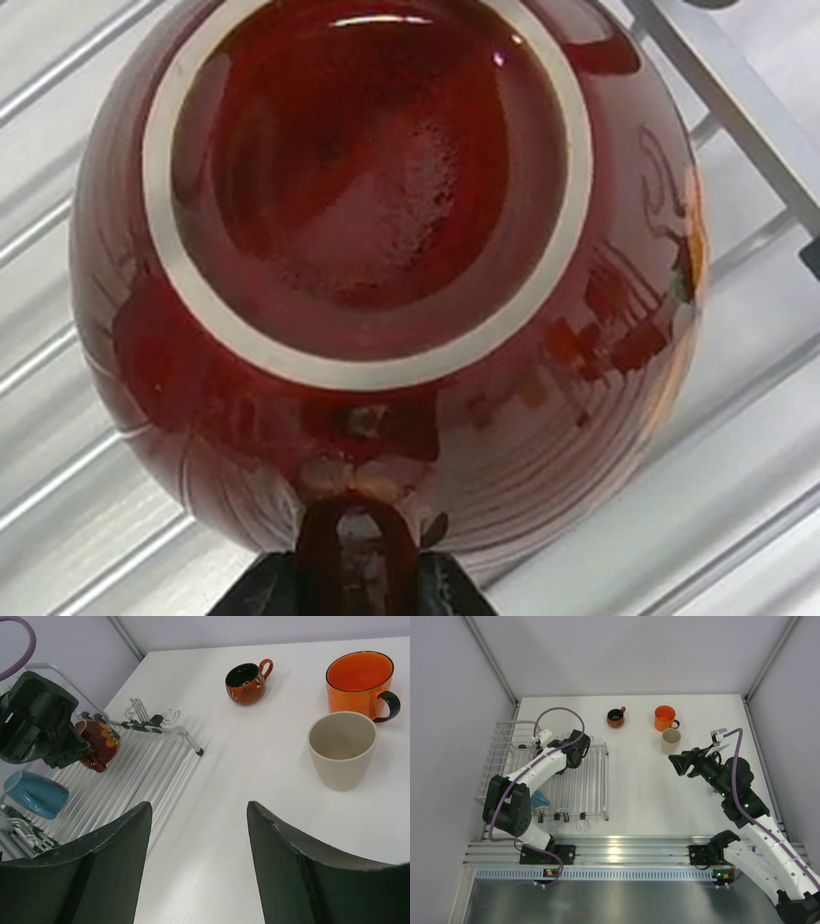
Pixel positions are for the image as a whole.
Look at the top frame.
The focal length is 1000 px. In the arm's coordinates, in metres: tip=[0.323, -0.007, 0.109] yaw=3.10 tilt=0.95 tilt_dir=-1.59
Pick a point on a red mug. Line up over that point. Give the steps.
Red mug: pixel (388, 222)
Spot straight below the gripper: (355, 580)
Offset right in the image ~ 0.006 m
Offset up in the image ~ 0.046 m
Image right, in the arm's axes = (cos(yaw), sin(yaw)) = (cos(3.10), sin(3.10)) = (-0.999, 0.042)
Image up, in the arm's axes = (-sin(yaw), cos(yaw)) = (-0.042, -0.999)
Move = offset right * image right + offset up * image up = 0.006 * (-0.999, 0.042) + 0.046 * (-0.042, -0.999) = (-0.008, -0.046) m
New position = tip + move = (0.323, -0.007) + (-0.008, -0.046) = (0.315, -0.053) m
Distance to move = sqrt((-0.008)**2 + (-0.046)**2) = 0.047 m
Already lined up (within 0.02 m)? 0.047 >= 0.02, so no
